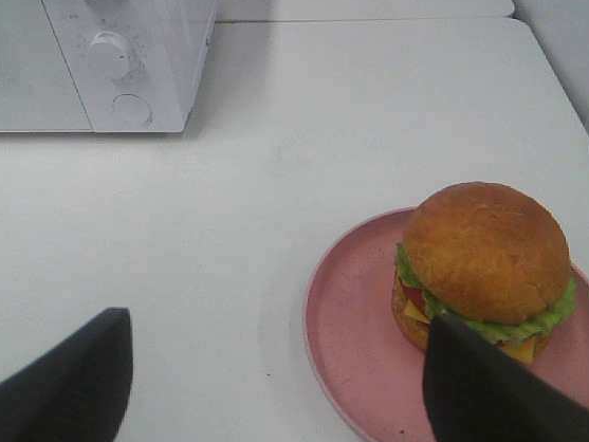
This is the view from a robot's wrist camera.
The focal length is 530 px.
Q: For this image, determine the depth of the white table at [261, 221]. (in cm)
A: Somewhere near 46.2 centimeters.
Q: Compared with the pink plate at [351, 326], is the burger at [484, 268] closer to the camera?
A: yes
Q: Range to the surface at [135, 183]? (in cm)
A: Looks like 49.8 centimeters.
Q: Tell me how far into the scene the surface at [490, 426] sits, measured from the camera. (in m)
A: It's about 0.093 meters away.
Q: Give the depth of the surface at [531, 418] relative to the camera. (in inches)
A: Looks like 3.2 inches.
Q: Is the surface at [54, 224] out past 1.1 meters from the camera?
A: no
